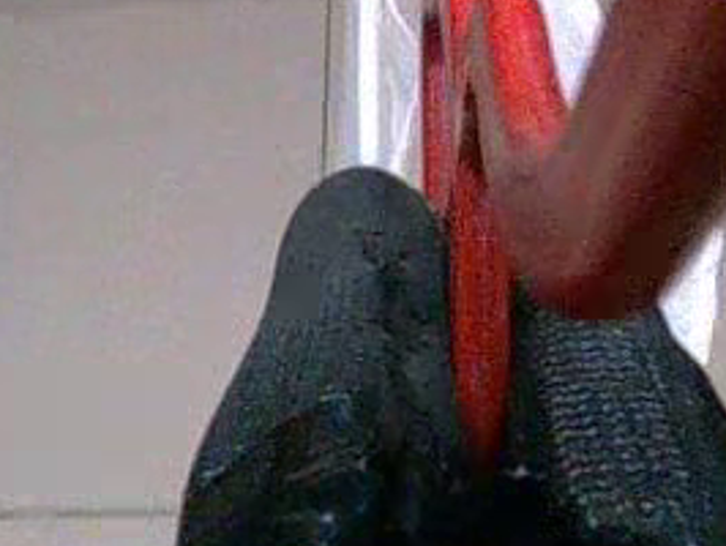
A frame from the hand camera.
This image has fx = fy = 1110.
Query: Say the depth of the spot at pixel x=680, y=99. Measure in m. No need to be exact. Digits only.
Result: 0.07
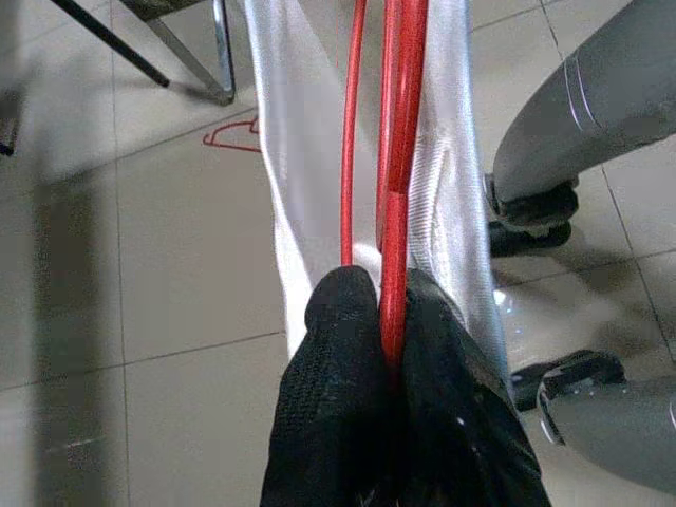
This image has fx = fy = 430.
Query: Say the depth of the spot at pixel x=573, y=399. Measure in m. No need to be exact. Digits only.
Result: 0.43
